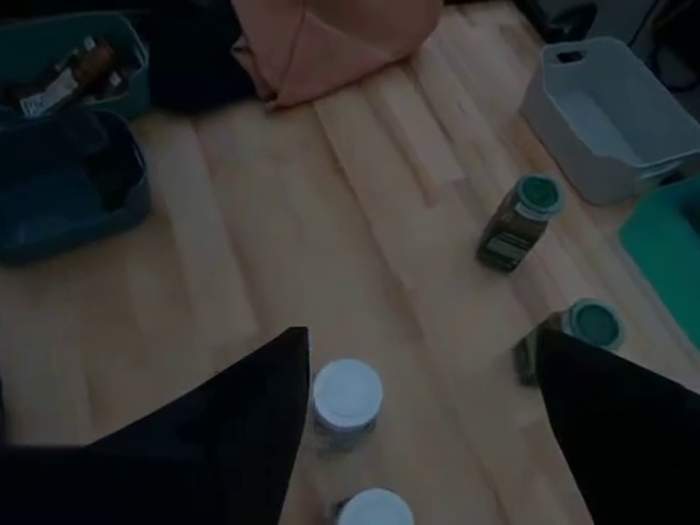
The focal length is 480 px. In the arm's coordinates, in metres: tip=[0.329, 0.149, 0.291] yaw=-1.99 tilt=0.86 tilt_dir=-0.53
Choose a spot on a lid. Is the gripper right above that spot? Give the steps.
Lid: pixel (347, 384)
Where the gripper would land: (349, 468)
Offset right in the picture ≈ -0.009 m
Offset up in the picture ≈ 0.041 m
Picture right, in the arm's axes = (cos(yaw), sin(yaw)) = (cos(-1.99), sin(-1.99)) = (-0.407, -0.913)
Picture up, in the arm's axes = (-sin(yaw), cos(yaw)) = (0.913, -0.407)
Move = offset right · picture right + offset up · picture up = -0.009 · (-0.407, -0.913) + 0.041 · (0.913, -0.407) = (0.041, -0.008) m
Target = tip + move = (0.329, 0.149) + (0.041, -0.008) = (0.370, 0.141) m
Distance to move = √(0.041² + (-0.008)²) = 0.042 m
Lined up (within 0.02 m)? 0.042 ≥ 0.02, so no
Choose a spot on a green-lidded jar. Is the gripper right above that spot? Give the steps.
Green-lidded jar: pixel (533, 203)
Where the gripper would land: (349, 468)
Offset right in the picture ≈ 0.143 m
Offset up in the picture ≈ 0.205 m
Picture right, in the arm's axes = (cos(yaw), sin(yaw)) = (cos(-1.99), sin(-1.99)) = (-0.407, -0.913)
Picture up, in the arm's axes = (-sin(yaw), cos(yaw)) = (0.913, -0.407)
Move = offset right · picture right + offset up · picture up = 0.143 · (-0.407, -0.913) + 0.205 · (0.913, -0.407) = (0.129, -0.214) m
Target = tip + move = (0.329, 0.149) + (0.129, -0.214) = (0.458, -0.065) m
Distance to move = √(0.129² + (-0.214)²) = 0.250 m
Lined up (within 0.02 m)? 0.250 ≥ 0.02, so no
